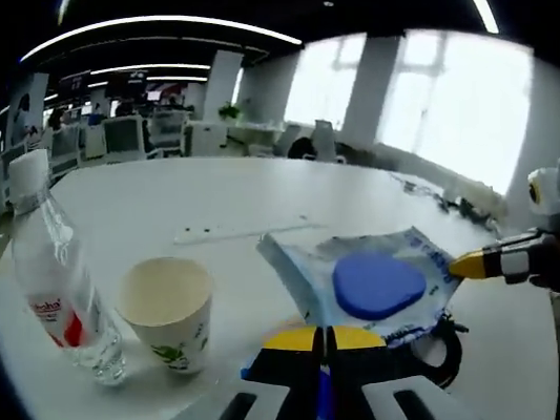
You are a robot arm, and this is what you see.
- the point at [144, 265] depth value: 145 mm
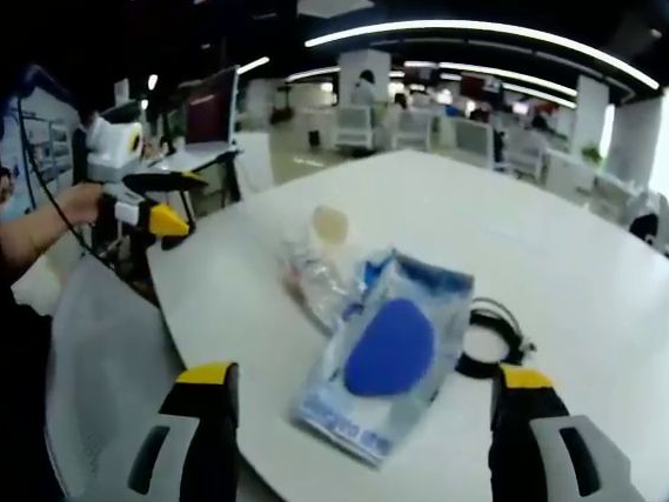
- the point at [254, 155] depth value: 1920 mm
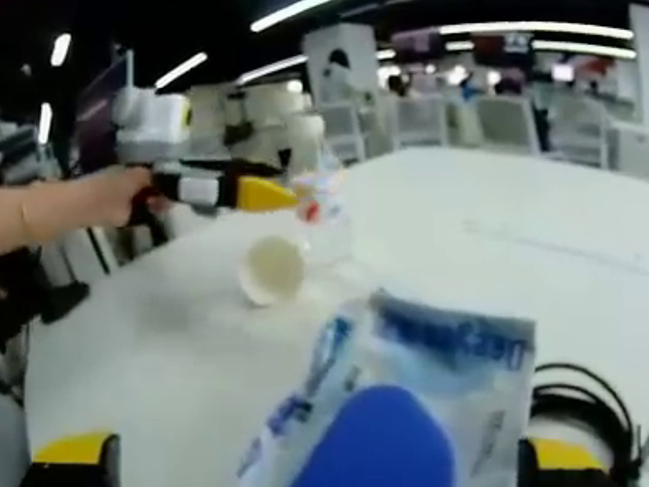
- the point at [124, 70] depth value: 536 mm
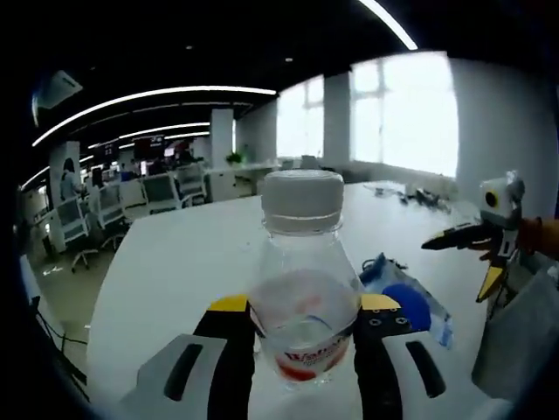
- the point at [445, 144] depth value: 1639 mm
